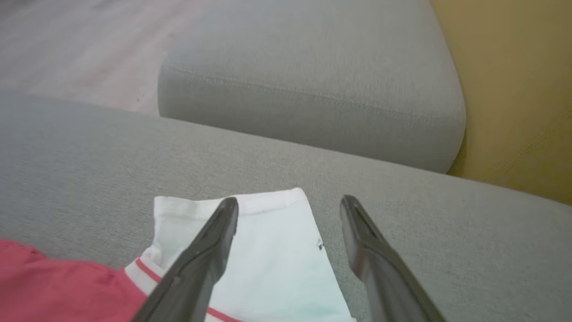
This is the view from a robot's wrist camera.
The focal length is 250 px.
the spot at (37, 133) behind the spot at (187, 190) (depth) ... 5 cm
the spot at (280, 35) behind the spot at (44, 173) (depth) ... 24 cm
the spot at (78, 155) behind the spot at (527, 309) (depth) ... 8 cm
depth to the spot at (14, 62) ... 107 cm
